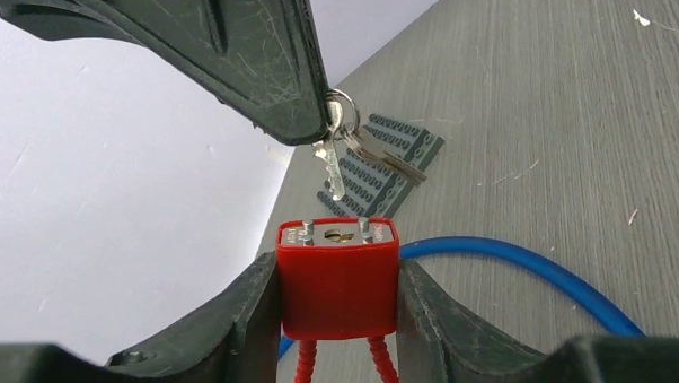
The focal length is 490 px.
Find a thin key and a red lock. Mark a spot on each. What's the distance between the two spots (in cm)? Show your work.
Thin key: pixel (362, 141), depth ≈ 14.3 cm
Red lock: pixel (338, 253), depth ≈ 12.8 cm
Gap in the image plane ≈ 3.2 cm
Depth gap = 14.3 − 12.8 = 1.5 cm
Distance = √(gap in the image plane² + depth gap²) = √(3.2² + 1.5²) = 3.5 cm
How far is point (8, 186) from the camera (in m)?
0.580
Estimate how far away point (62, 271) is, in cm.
58.5
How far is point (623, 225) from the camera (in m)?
0.276
